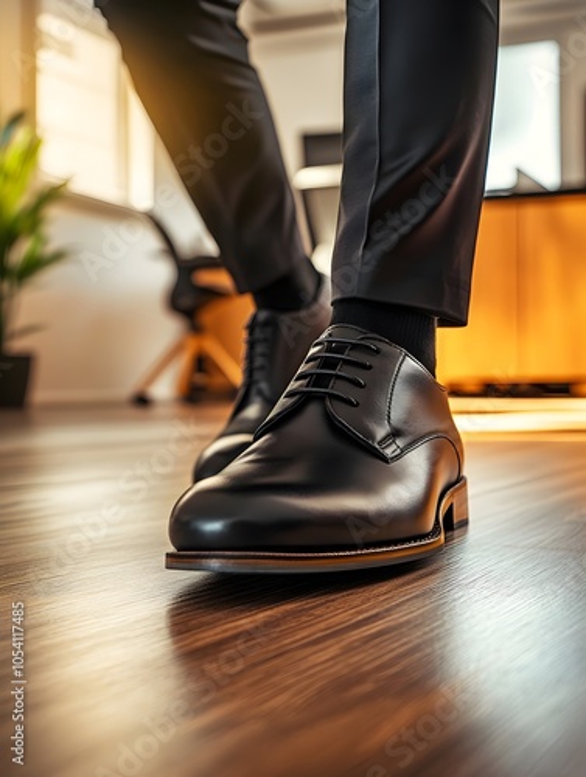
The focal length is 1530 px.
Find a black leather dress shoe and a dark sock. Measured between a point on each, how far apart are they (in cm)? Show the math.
Black leather dress shoe: at (334, 471), depth ~ 99.7 cm
Dark sock: at (392, 325), depth ~ 111.0 cm
Gap in the image plane ~ 10.9 cm
Depth gap = 111.0 - 99.7 = 11.3 cm
Distance = sqrt(gap in the image plane**2 + depth gap**2) = sqrt(10.9**2 + 11.3**2) = 15.7 cm
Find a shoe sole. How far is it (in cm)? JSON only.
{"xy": [336, 558], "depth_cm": 96.1}
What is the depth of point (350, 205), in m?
1.12
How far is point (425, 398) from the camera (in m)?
1.09
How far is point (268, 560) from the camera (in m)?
0.94
